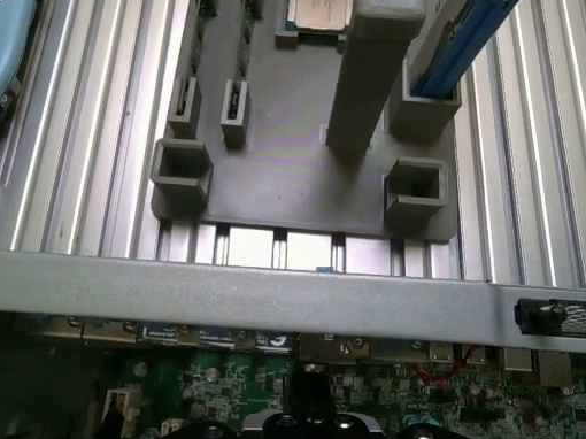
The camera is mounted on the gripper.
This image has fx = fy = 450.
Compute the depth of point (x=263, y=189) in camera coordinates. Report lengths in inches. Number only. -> 12.3
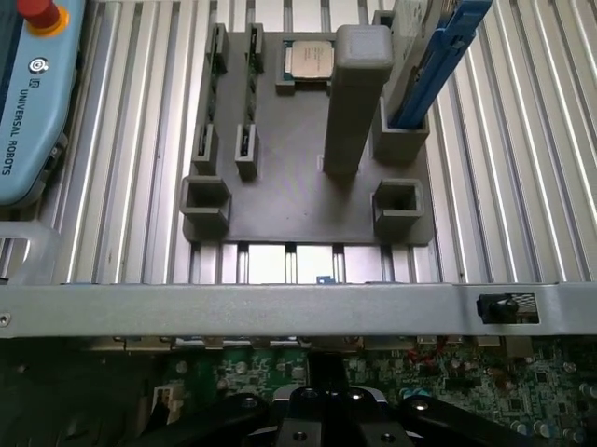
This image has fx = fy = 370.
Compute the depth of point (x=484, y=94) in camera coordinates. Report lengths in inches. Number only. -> 14.0
